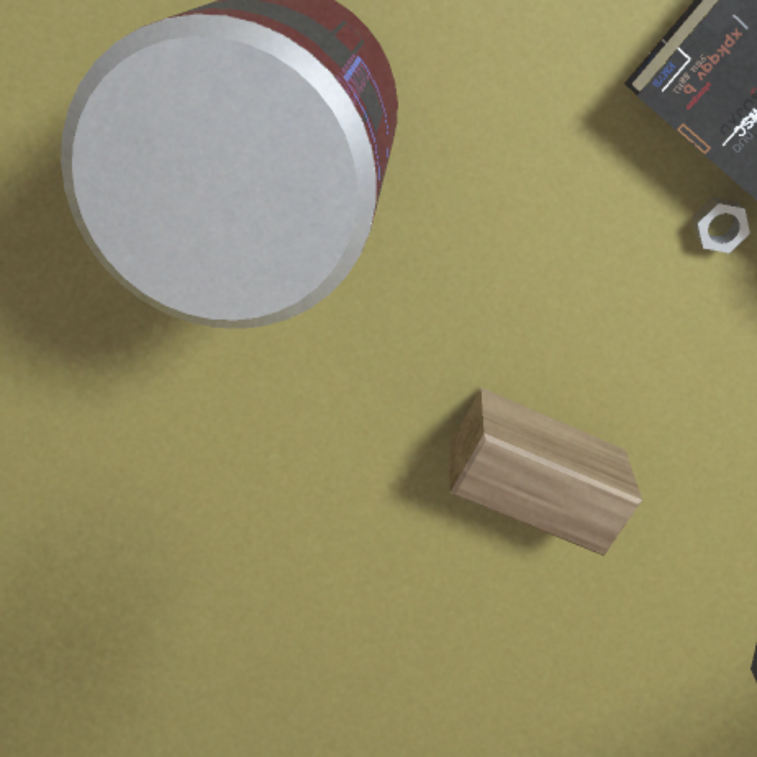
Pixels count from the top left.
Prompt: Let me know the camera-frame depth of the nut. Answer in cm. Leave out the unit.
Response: 32.5

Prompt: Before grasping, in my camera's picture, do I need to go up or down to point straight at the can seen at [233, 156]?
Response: up

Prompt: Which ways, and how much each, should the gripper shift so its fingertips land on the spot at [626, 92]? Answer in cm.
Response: right: 8.1 / up: 2.2 / forward: 22.9

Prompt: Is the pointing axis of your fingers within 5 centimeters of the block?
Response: no

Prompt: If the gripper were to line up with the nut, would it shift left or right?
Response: right

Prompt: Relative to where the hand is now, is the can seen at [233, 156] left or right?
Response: left

